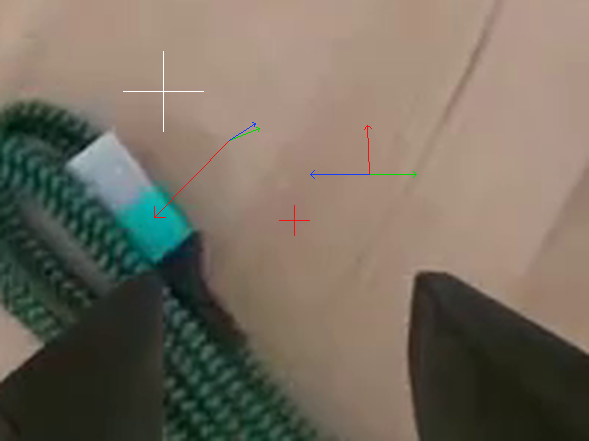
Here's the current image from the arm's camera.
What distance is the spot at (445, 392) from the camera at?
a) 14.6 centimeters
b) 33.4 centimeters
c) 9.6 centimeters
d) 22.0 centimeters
c)
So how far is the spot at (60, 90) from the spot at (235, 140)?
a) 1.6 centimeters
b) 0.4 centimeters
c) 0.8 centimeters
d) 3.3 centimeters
d)
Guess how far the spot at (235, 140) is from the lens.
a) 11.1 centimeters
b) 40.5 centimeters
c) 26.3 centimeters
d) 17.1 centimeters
d)
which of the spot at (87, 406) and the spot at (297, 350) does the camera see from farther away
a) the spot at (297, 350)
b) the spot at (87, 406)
a)
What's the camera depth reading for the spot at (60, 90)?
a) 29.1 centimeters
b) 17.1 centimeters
b)
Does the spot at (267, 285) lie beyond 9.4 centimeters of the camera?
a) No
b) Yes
b)
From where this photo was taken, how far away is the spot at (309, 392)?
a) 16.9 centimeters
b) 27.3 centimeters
a)
